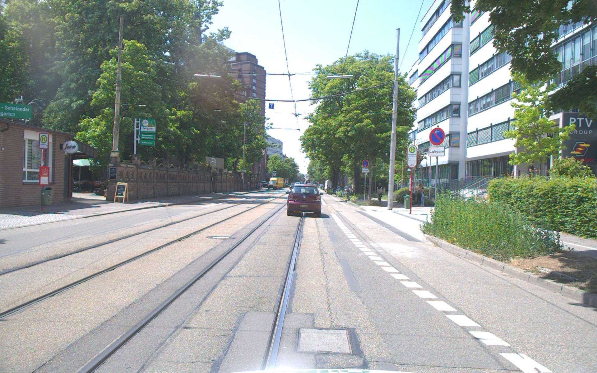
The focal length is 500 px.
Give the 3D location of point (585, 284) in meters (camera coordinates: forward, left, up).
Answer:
(7.83, -4.40, -1.50)

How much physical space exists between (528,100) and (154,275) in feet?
67.0

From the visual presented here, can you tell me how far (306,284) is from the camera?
25.0 feet

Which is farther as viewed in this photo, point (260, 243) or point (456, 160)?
point (456, 160)

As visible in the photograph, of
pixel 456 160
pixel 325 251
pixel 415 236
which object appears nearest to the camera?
pixel 325 251

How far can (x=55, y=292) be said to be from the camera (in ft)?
22.0

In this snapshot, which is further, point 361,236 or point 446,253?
point 361,236

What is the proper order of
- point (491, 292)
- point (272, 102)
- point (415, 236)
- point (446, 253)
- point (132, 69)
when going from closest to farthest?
1. point (491, 292)
2. point (446, 253)
3. point (415, 236)
4. point (272, 102)
5. point (132, 69)

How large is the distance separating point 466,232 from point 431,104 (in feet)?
170

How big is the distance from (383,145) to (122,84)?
19765 millimetres

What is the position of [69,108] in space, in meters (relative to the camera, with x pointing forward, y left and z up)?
(40.37, 18.84, 5.75)

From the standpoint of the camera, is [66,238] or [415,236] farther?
[415,236]

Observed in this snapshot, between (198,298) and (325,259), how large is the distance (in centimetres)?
409

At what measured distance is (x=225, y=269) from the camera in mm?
8612

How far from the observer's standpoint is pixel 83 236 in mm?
13133

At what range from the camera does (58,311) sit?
5651 mm

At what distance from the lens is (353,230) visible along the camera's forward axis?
17.3 meters

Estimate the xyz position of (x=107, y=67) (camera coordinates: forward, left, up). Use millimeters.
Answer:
(33926, 13256, 7491)

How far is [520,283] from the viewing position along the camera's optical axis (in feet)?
28.4

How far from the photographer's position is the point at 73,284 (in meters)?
7.27

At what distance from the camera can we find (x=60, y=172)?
24998mm

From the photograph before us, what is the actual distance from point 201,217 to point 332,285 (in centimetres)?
1426

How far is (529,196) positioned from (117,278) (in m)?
16.7
